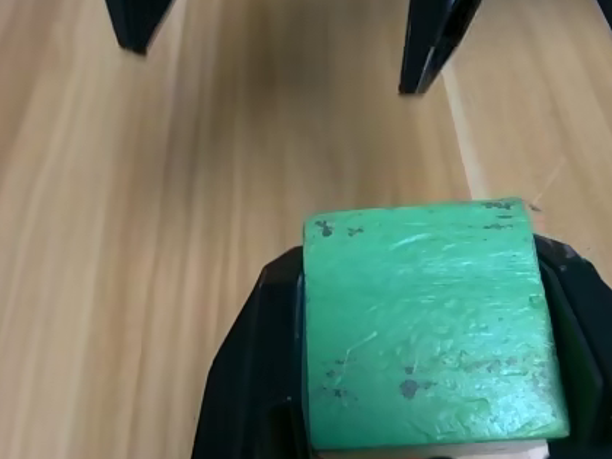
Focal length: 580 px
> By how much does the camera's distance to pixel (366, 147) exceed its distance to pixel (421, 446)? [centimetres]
16.8 centimetres
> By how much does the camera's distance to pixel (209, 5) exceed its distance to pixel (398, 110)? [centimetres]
4.9 centimetres
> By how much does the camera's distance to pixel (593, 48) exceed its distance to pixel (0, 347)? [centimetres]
5.0 centimetres
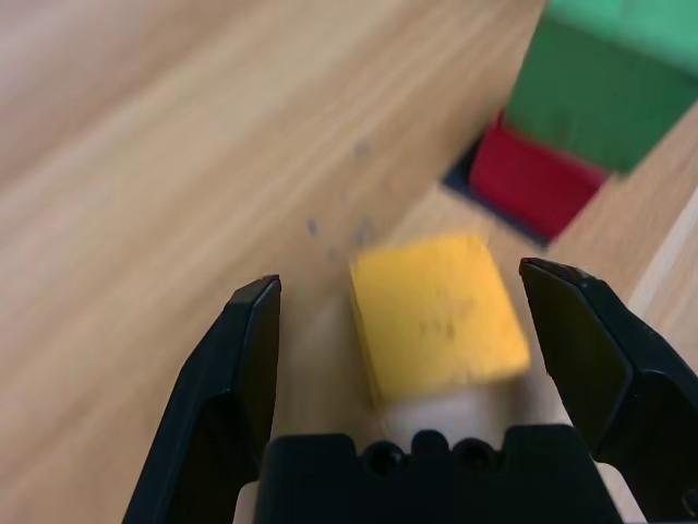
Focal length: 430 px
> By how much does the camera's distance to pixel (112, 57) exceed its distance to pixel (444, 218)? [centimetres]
4.7 centimetres
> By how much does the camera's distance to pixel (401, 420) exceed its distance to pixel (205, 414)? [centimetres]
6.4 centimetres
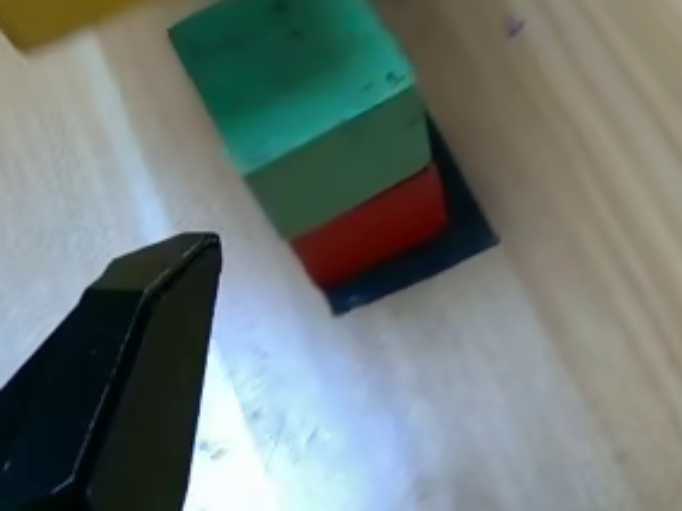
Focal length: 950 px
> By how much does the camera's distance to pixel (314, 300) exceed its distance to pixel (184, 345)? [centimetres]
14.7 centimetres
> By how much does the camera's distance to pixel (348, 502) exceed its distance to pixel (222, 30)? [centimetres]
3.3 centimetres
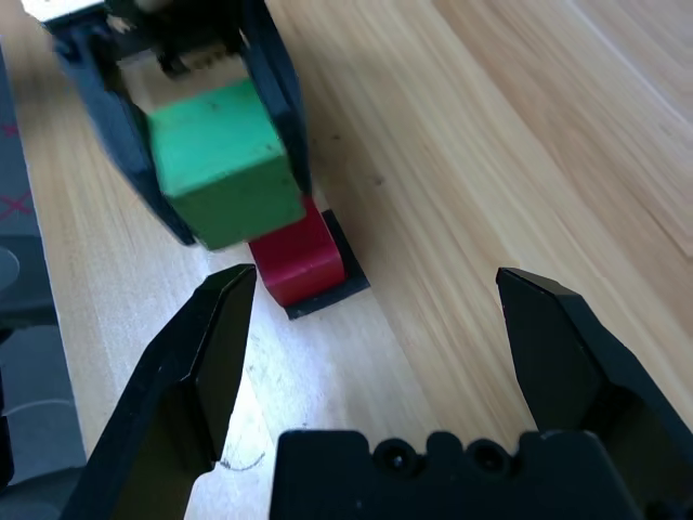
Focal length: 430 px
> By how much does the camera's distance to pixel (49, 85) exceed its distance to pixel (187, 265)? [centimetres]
6.3 centimetres
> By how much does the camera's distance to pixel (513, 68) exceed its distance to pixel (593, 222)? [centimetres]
5.3 centimetres
